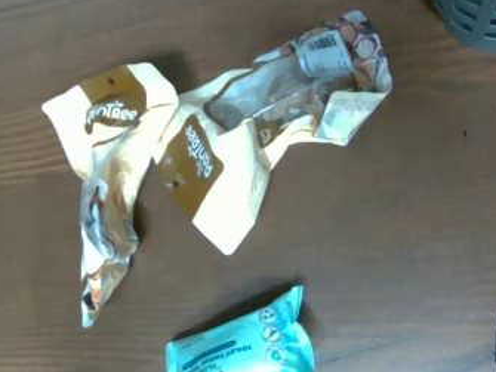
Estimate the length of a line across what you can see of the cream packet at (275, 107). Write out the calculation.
Real size: about 22.2 cm
Edges: (178, 200), (367, 21)
Size in the image = sqrt((367 - 178)^2 + (200 - 21)^2) = 260 px
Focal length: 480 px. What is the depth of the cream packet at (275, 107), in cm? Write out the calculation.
Depth = focal length * real size / size in the image = 480 * 22.2 / 260 = 41.0 cm
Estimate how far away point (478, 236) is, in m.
0.354
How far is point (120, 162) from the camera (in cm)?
42.2
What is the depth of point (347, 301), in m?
0.372
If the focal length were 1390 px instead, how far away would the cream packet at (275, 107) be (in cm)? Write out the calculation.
Depth = focal length * real size / size in the image = 1390 * 22.2 / 260 = 118.7 cm
